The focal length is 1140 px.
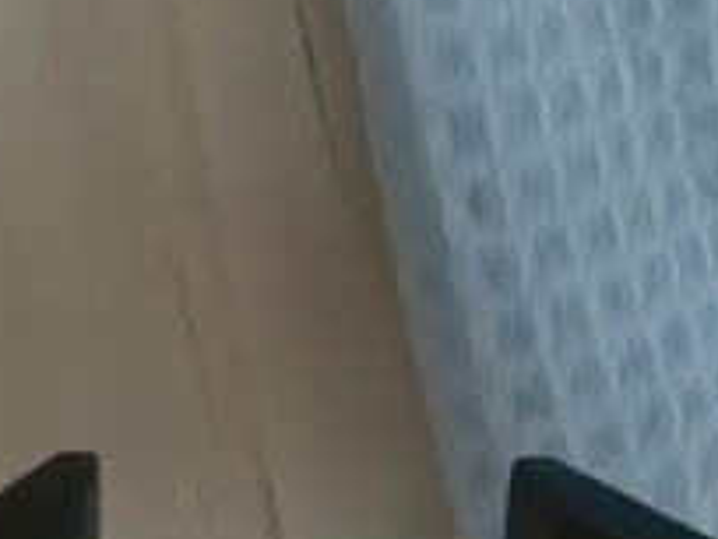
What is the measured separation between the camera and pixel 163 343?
136 mm

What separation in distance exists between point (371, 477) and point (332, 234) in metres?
0.031

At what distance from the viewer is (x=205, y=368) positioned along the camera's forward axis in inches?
5.40

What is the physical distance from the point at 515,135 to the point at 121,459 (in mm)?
61

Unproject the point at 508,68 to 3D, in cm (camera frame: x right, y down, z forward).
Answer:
(1.7, -2.3, 13.6)

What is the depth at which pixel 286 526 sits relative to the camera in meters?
0.142

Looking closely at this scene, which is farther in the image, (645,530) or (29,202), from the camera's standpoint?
(29,202)

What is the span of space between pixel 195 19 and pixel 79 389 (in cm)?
4.6

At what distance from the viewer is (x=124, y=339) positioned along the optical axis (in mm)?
134

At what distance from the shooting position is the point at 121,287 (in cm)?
13.3

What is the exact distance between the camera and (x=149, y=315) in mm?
135

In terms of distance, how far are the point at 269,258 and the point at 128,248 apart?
0.017 metres

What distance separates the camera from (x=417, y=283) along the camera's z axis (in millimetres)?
138

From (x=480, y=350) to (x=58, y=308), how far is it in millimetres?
50

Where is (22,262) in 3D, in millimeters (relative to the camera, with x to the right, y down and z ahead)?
(-40, -1, 130)

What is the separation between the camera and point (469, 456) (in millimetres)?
139

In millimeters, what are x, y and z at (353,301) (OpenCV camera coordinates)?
(-1, 4, 140)

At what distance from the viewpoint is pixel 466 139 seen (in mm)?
136

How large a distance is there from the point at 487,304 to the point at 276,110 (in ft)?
0.111
